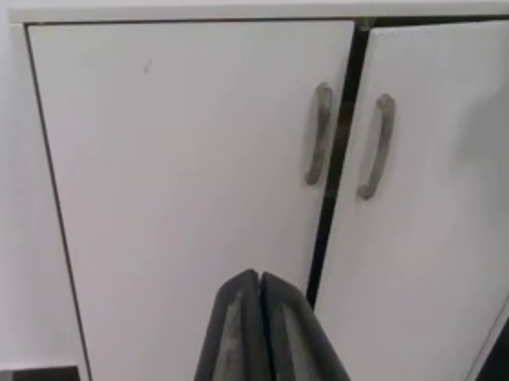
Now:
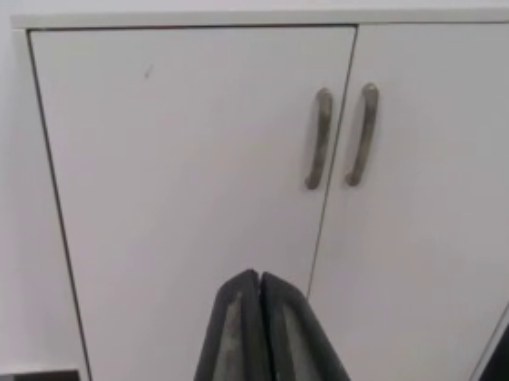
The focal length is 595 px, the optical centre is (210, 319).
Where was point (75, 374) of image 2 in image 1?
[74, 370]
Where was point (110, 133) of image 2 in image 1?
[108, 130]
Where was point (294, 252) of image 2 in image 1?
[291, 250]
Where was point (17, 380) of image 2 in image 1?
[16, 376]
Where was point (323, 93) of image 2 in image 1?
[323, 88]
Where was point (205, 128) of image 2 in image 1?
[203, 124]
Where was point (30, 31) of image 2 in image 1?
[27, 26]
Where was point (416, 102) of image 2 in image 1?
[416, 98]
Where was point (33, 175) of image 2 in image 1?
[31, 172]
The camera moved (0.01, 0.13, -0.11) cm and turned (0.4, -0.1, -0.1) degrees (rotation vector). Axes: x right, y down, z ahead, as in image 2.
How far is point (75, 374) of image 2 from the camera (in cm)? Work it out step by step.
Match in image 1: (74, 370)
Lens distortion: small
Without the rotation = (74, 370) rotated by (-0.4, 0.1, 0.1) degrees = (75, 374)
Parallax in x = 75 − 75 = 0 px, too small to triangulate
Estimated depth ≈ 110.3 cm
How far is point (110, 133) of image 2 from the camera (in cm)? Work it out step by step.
Match in image 1: (108, 130)
Lens distortion: small
Without the rotation = (108, 130) rotated by (-0.4, 0.1, 0.1) degrees = (110, 134)
Parallax in y = 134 − 133 = 1 px, too small to triangulate
Estimated depth ≈ 54.7 cm
